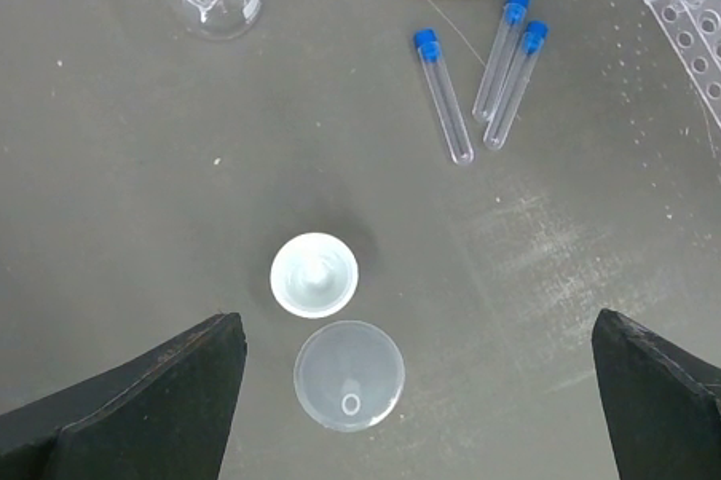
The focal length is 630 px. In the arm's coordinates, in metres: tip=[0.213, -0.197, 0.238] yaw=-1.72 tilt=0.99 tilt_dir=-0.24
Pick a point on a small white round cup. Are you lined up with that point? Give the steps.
Small white round cup: pixel (313, 278)
Where the gripper would land if it went straight down: (372, 324)
Offset right in the picture ≈ -0.033 m
Offset up in the picture ≈ 0.025 m
Picture right, in the arm's axes = (cos(yaw), sin(yaw)) = (cos(-1.72), sin(-1.72)) = (-0.149, -0.989)
Picture up, in the arm's axes = (-sin(yaw), cos(yaw)) = (0.989, -0.149)
Move = offset right * picture right + offset up * picture up = -0.033 * (-0.149, -0.989) + 0.025 * (0.989, -0.149) = (0.030, 0.029) m
Target = tip + move = (0.213, -0.197) + (0.030, 0.029) = (0.243, -0.168) m
Length of the move = sqrt(0.030^2 + 0.029^2) = 0.042 m
Lined up (within 0.02 m)? 0.042 >= 0.02, so no
